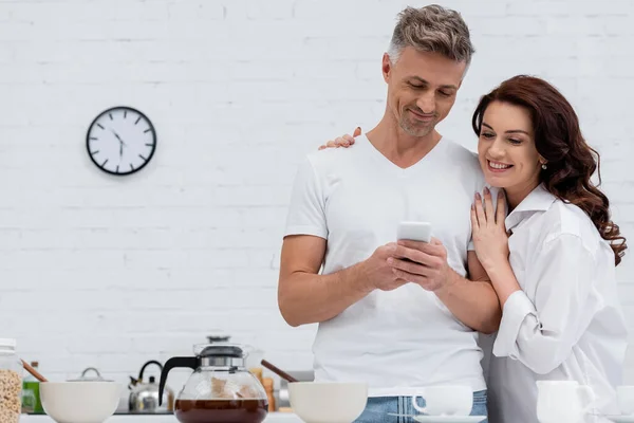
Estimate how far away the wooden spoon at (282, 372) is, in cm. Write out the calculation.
Edge pixels: (260, 361), (295, 382)
Actual size across the line of sight ≈ 7.7 cm
Apparent size = √((295 - 260)² + (382 - 361)²) = 41 px
Focal length ≈ 1450 px
Distance from the camera = focal length · actual size / apparent size = 1450 · 7.7 / 41 = 272.3 cm
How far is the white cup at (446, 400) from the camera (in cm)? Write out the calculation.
Edge pixels: (412, 399), (472, 400)
Actual size across the line of sight ≈ 9.9 cm
Apparent size = √((472 - 412)² + (400 - 399)²) = 60 px
Distance from the camera = focal length · actual size / apparent size = 1450 · 9.9 / 60 = 239.2 cm
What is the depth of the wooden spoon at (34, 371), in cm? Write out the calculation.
Edge pixels: (21, 360), (45, 382)
Actual size across the line of sight ≈ 5.6 cm
Apparent size = √((45 - 21)² + (382 - 360)²) = 33 px
Distance from the camera = focal length · actual size / apparent size = 1450 · 5.6 / 33 = 246.1 cm
